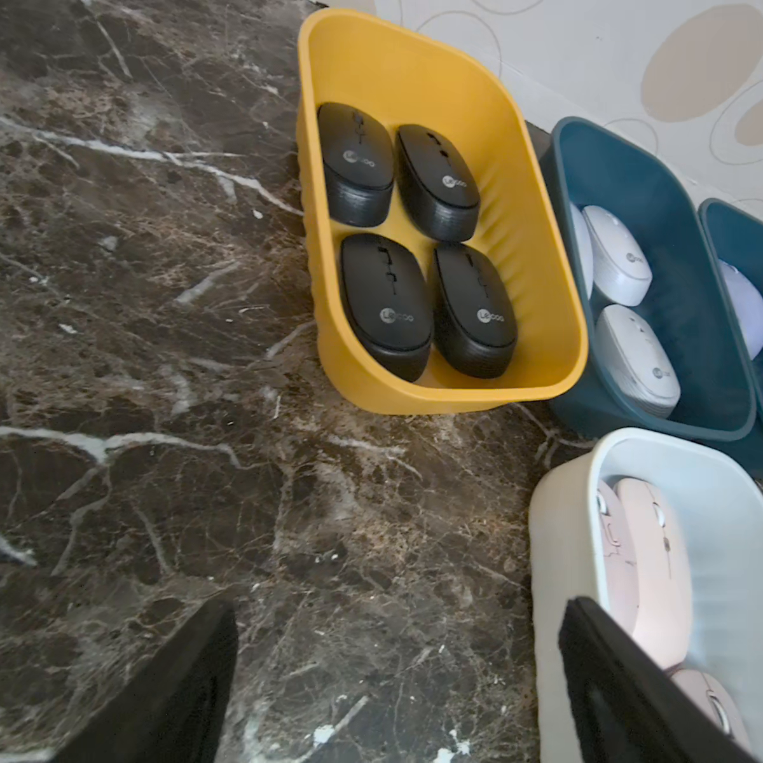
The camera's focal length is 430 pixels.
- forward end effector travel left to the white storage box located at (751, 645): 10.8 centimeters.
- required lateral move for the white storage box located at (751, 645): Right.
- gripper-frame up/down to the white storage box located at (751, 645): 17.4 centimeters down.
